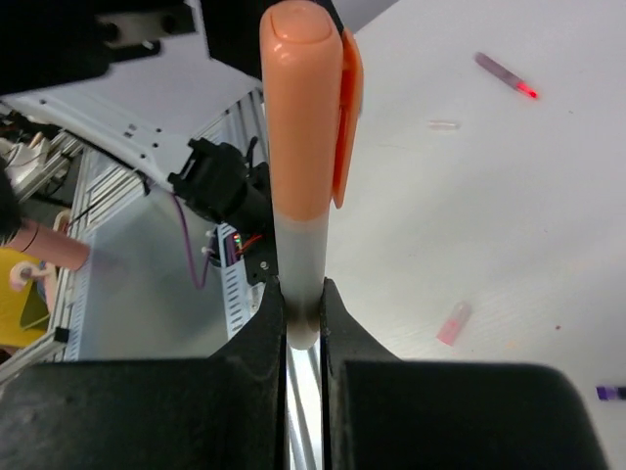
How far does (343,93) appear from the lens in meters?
0.081

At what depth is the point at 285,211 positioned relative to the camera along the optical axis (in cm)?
8.5

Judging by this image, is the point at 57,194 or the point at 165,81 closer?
the point at 165,81

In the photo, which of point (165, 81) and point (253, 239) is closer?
point (253, 239)

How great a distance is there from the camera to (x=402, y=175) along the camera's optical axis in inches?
17.91

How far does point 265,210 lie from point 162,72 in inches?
14.07

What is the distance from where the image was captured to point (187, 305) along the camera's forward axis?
567 mm

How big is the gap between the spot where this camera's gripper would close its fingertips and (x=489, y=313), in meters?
0.253

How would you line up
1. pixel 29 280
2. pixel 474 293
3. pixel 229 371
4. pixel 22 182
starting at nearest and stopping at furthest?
pixel 229 371
pixel 474 293
pixel 22 182
pixel 29 280

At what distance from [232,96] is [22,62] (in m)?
0.673

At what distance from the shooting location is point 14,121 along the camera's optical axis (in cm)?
117.8

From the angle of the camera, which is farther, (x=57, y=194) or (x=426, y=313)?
(x=57, y=194)

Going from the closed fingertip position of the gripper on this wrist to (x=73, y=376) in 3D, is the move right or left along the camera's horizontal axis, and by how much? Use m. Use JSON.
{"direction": "left", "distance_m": 0.020}

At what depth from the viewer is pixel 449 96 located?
467 mm

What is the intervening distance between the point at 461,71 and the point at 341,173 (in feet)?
1.523

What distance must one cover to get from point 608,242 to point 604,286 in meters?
0.039

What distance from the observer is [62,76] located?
0.394 feet

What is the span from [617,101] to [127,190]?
848 mm

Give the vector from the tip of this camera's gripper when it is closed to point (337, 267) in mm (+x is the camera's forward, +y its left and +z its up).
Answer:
(301, -33, -17)

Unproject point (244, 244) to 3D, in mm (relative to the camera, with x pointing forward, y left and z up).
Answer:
(536, 94, -12)

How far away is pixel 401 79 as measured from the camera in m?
0.524

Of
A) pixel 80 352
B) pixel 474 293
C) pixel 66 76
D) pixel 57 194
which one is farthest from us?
pixel 57 194

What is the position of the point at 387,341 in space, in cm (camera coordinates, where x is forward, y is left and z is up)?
(37.9, -7.6, -10.5)

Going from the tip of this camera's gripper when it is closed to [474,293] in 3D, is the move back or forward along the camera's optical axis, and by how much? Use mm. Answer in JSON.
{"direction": "forward", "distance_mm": 204}

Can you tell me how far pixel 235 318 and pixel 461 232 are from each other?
0.978ft

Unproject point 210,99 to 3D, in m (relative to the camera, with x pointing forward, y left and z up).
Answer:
(0.737, 0.194, 0.264)

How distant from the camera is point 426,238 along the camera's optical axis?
0.403 metres
